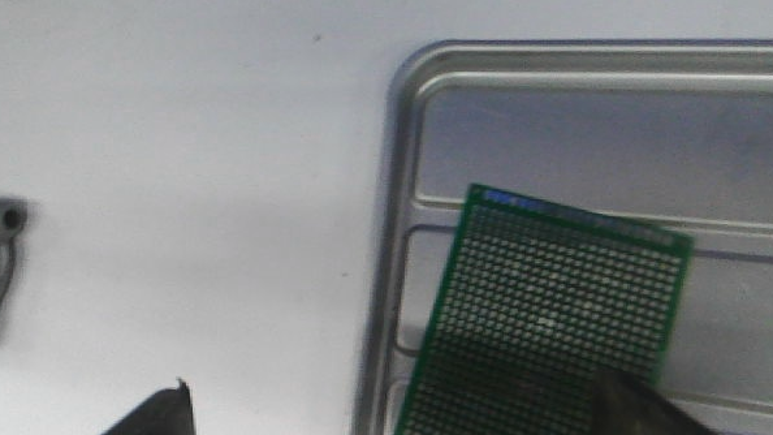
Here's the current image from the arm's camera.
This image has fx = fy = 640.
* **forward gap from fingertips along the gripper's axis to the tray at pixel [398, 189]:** 9 cm
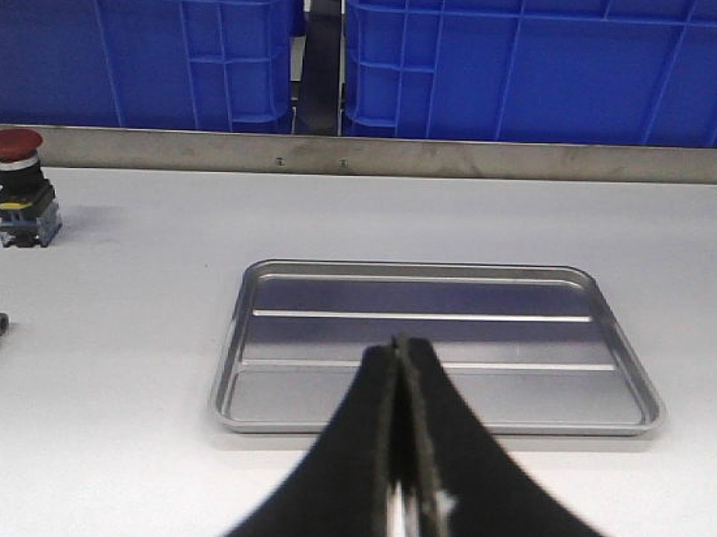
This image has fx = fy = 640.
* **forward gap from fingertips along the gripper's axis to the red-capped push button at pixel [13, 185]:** 31 cm
